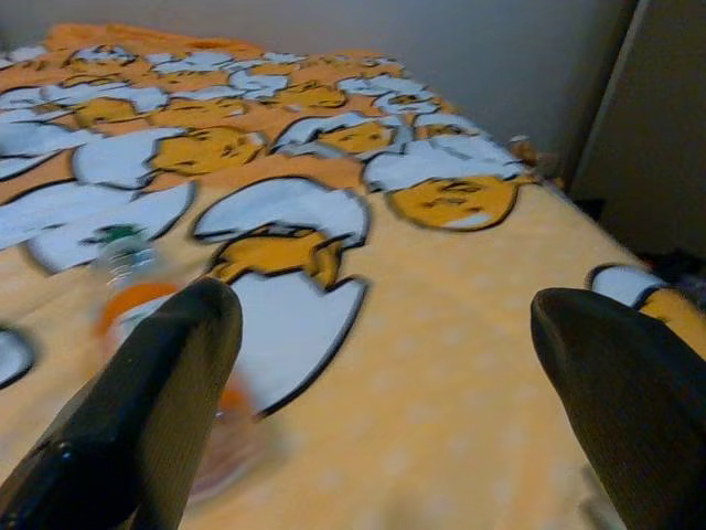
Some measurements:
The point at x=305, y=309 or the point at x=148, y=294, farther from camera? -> The point at x=305, y=309
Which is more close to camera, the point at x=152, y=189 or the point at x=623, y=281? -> The point at x=623, y=281
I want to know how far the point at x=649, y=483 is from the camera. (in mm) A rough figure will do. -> ~68 millimeters
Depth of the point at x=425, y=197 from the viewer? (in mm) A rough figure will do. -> ~407 millimeters
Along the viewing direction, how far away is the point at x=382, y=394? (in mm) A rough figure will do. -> ~225 millimeters
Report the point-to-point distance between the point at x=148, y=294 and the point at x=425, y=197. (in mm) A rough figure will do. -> ~260 millimeters
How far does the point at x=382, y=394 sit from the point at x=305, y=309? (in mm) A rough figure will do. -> ~71 millimeters
